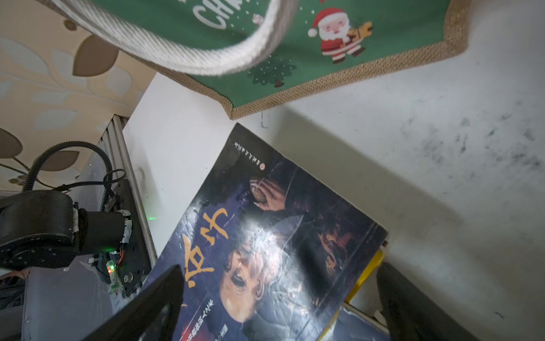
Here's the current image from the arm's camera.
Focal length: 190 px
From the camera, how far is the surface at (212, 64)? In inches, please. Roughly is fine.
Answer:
Approximately 4 inches.
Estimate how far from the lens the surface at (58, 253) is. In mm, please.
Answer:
Around 270 millimetres.
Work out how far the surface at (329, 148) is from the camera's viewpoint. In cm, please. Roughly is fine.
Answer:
Approximately 20 centimetres.
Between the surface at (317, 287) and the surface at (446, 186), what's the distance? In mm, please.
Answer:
About 122 millimetres.
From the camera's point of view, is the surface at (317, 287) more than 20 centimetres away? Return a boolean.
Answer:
False
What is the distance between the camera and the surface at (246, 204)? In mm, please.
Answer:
Roughly 160 millimetres from the viewpoint.
